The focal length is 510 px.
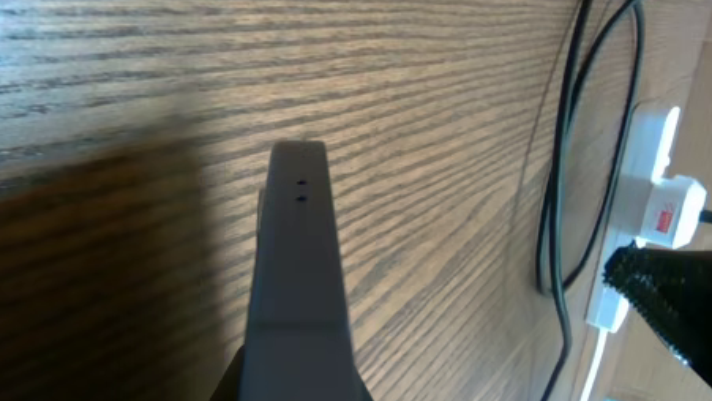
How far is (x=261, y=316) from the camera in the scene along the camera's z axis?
0.060 meters

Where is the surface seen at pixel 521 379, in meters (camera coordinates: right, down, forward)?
(0.108, 0.118, 0.352)

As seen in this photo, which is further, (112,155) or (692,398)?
(692,398)

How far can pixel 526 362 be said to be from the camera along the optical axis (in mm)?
347

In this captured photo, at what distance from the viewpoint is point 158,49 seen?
0.080 meters

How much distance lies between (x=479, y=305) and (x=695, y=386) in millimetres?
814

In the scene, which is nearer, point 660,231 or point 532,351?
point 532,351

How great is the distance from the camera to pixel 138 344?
90 millimetres

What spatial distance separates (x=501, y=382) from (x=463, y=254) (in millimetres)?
136

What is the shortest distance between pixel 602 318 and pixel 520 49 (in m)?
0.374

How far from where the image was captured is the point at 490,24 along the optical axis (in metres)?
0.178

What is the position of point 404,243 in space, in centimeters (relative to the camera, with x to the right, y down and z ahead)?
(1.5, 1.4, 16.7)

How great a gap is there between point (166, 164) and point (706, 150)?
0.856 metres

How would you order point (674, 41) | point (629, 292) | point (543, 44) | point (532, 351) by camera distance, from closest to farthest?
point (543, 44) → point (629, 292) → point (532, 351) → point (674, 41)

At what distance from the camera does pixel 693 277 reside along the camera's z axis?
28.4cm

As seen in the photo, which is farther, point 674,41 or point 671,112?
point 674,41

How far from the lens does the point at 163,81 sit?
82 mm

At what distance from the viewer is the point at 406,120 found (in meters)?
0.149

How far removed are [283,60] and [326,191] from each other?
0.035 m

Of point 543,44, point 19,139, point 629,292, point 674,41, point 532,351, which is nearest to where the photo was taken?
point 19,139

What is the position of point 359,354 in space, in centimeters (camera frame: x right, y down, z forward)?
(0.0, 4.7, 16.0)

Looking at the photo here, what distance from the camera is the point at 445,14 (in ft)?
0.501

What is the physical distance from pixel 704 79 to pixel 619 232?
1.384ft
